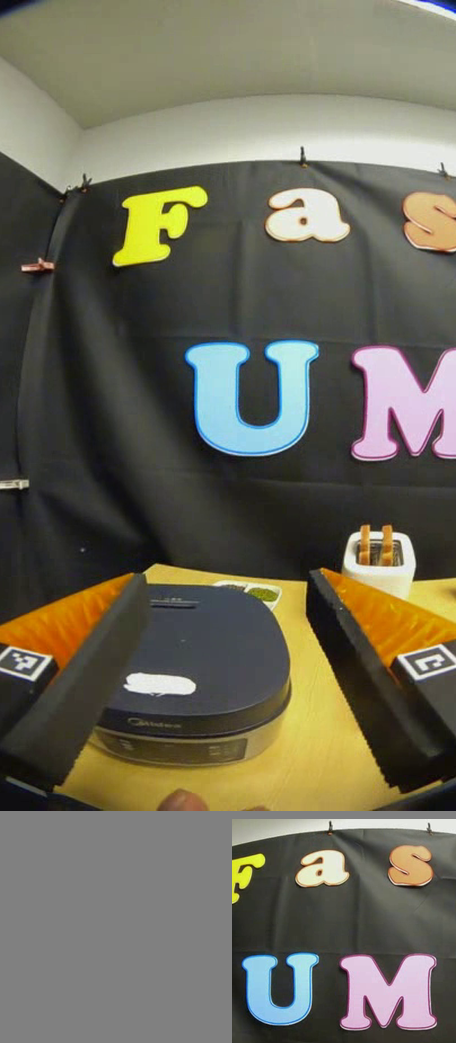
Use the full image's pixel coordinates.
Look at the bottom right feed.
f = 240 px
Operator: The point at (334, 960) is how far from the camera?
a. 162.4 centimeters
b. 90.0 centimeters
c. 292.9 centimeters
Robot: b.
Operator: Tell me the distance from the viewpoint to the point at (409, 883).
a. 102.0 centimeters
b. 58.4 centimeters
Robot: a.
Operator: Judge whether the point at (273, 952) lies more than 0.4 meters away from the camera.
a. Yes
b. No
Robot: a.
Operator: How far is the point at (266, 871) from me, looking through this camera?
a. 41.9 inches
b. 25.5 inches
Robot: a.
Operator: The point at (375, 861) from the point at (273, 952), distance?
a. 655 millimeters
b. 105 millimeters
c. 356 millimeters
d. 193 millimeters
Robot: a.
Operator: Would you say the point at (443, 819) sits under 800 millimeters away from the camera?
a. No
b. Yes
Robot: a.
